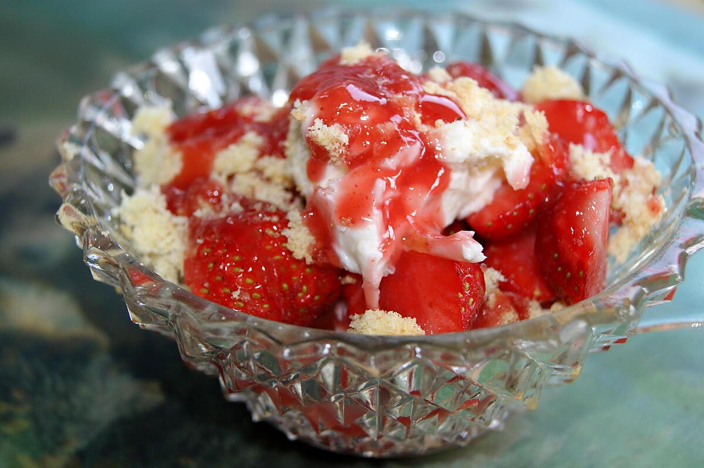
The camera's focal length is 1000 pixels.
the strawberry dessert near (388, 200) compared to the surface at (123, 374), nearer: the strawberry dessert near (388, 200)
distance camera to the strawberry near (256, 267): 17.8 cm
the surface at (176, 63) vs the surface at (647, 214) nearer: the surface at (647, 214)
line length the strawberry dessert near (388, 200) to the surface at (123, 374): 7.8 cm
